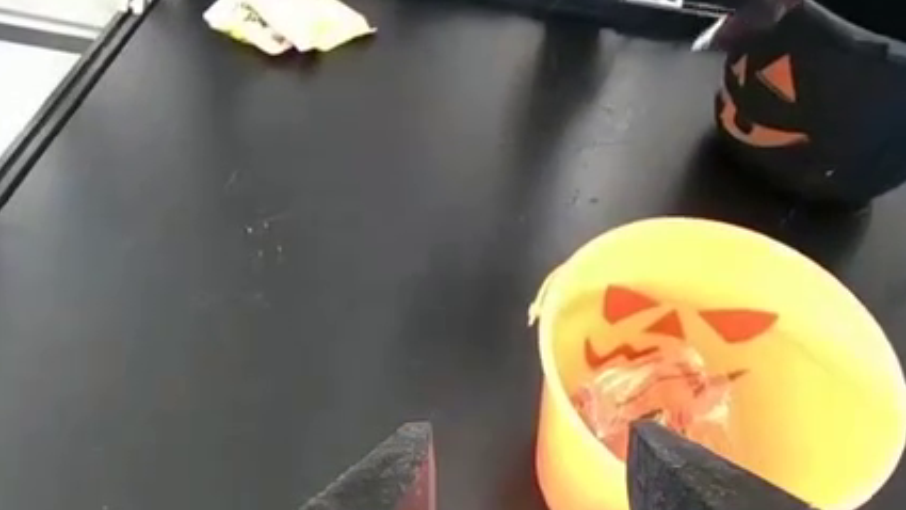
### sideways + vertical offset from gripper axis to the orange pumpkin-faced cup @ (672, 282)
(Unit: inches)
right by 3.6 in, down by 1.3 in

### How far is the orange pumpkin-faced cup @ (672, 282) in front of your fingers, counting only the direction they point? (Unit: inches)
approx. 9.0 in

